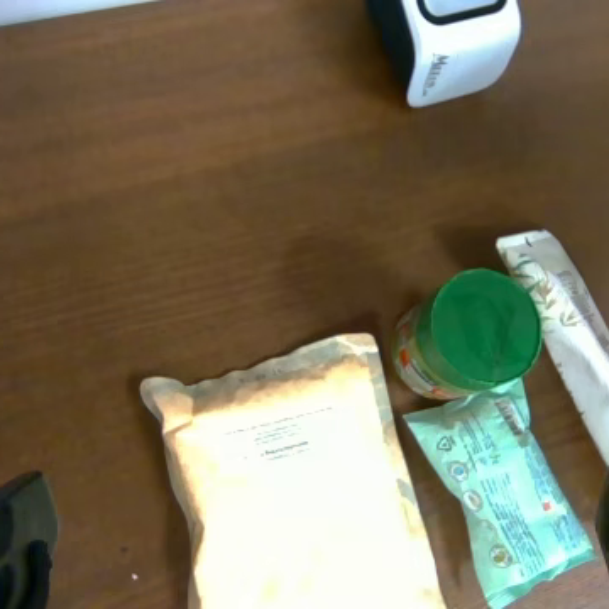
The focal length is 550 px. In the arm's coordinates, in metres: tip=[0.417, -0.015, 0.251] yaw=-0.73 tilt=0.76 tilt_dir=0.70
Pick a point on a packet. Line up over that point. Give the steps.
Packet: at (285, 455)
Where the gripper would land: (271, 480)
Gap right in the picture ~ 0.007 m
Gap up in the picture ~ 0.013 m
Picture right, in the arm's axes = (cos(yaw), sin(yaw)) = (cos(-0.73), sin(-0.73)) = (0.745, -0.667)
Picture up, in the arm's axes = (-sin(yaw), cos(yaw)) = (0.667, 0.745)
Move = gap right * picture right + gap up * picture up = 0.007 * (0.745, -0.667) + 0.013 * (0.667, 0.745) = (0.014, 0.005) m
Target = tip + move = (0.417, -0.015) + (0.014, 0.005) = (0.431, -0.010) m
Distance to move = sqrt(0.014**2 + 0.005**2) = 0.015 m
Lined up already (within 0.02 m)? 0.015 < 0.02, so yes
